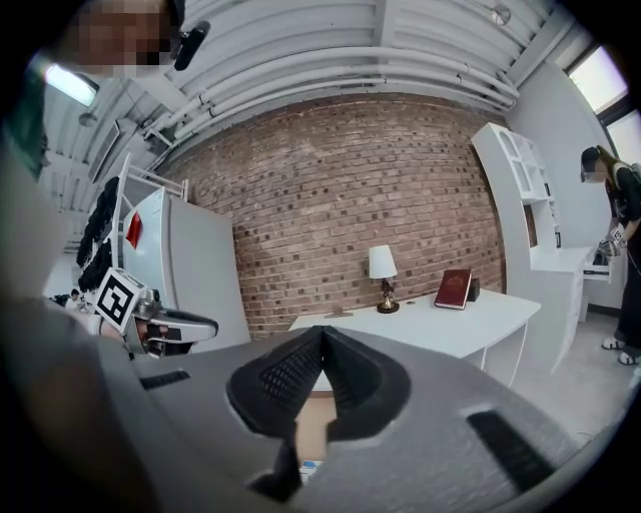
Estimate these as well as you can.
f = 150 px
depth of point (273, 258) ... 1.012 meters
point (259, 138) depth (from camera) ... 1.058 meters
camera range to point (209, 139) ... 1.131 meters
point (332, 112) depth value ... 1.001 meters
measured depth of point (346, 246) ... 0.965 meters
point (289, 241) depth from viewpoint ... 1.004 meters
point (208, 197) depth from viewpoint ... 1.090 meters
